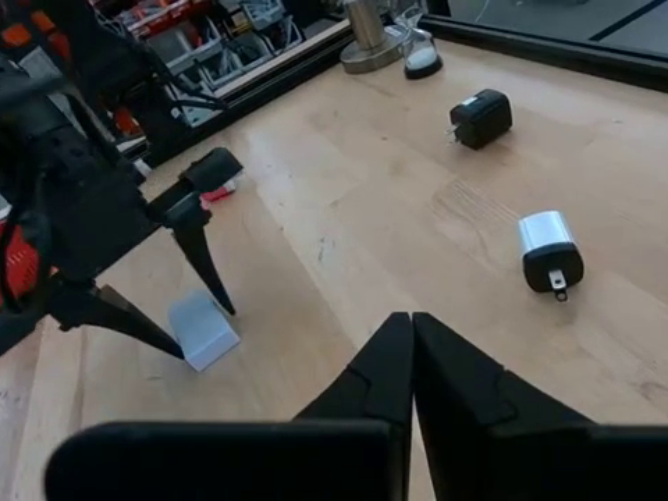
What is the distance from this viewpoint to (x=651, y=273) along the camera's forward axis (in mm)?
225

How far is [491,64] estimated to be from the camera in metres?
0.465

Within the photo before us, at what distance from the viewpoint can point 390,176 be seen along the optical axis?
0.389m

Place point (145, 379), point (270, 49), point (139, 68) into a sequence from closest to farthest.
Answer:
point (145, 379)
point (139, 68)
point (270, 49)

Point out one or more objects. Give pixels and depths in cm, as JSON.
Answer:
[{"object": "white plug adapter", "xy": [551, 251], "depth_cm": 22.5}]

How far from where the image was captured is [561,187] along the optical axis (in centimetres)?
29.6

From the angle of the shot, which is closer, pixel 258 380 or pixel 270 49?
pixel 258 380

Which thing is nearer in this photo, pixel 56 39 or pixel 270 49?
pixel 56 39

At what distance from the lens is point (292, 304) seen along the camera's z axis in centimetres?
32.1

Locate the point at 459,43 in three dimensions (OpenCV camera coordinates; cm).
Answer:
(15.2, -24.9, 53.6)

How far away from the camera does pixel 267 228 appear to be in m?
0.406

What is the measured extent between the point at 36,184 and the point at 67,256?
0.042 metres

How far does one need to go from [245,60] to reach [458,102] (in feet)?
6.242

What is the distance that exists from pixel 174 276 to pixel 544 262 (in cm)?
31.1

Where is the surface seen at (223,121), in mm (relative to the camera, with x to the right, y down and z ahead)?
(-151, -177, 636)

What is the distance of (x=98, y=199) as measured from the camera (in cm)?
26.5

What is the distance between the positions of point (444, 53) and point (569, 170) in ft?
0.956

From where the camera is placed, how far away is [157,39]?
201.0cm
